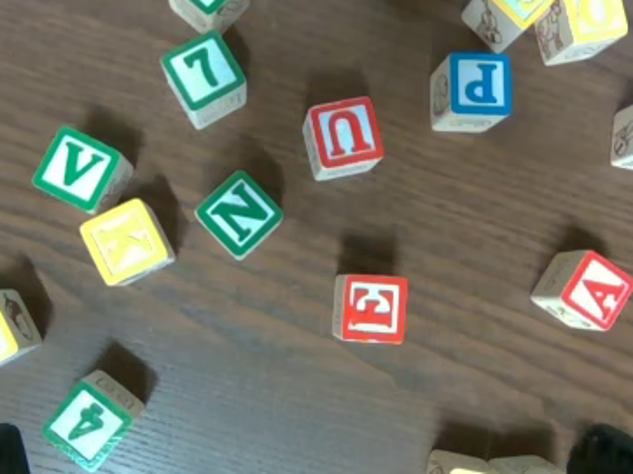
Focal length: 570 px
Would pulling the cube at (100,411) toward the wooden block at (205,74) mean dragging it to the right in the image?

yes

Suppose the picture is spun 180°: on which side of the wooden block at (205,74) does the cube at (100,411) land, left or right?

right

